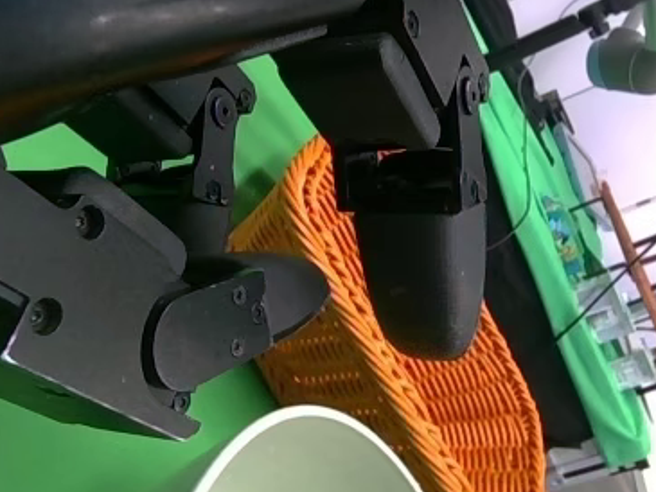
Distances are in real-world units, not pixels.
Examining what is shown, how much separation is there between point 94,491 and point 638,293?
1070mm

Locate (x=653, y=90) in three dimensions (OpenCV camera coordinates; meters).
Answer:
(0.696, -0.332, 1.439)

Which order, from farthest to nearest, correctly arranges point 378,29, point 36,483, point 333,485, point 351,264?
1. point 351,264
2. point 333,485
3. point 36,483
4. point 378,29

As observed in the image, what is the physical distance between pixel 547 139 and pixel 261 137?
3.516 feet

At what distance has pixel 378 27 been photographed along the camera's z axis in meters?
0.13

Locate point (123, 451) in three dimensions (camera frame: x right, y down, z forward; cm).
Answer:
(-8.0, 8.0, 29.1)

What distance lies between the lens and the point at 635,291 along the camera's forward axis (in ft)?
3.82

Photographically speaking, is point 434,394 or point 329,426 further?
point 434,394

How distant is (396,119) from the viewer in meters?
0.14

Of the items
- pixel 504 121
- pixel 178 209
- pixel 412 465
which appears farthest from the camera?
pixel 504 121

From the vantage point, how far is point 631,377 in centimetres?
103.4

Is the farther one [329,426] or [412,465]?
[412,465]

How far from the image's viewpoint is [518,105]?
44.19 inches

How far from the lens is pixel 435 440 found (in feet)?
1.16

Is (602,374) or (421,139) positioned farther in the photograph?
(602,374)

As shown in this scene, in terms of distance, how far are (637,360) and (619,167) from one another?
1.20 meters

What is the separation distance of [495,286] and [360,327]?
666 millimetres

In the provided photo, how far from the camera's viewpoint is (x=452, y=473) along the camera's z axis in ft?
1.17

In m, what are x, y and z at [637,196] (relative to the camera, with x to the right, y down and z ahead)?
(0.957, -0.152, 2.109)

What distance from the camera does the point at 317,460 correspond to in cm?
28.8

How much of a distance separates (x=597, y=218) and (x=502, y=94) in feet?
2.15

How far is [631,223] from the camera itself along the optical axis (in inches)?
84.87

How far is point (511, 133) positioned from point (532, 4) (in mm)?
1068
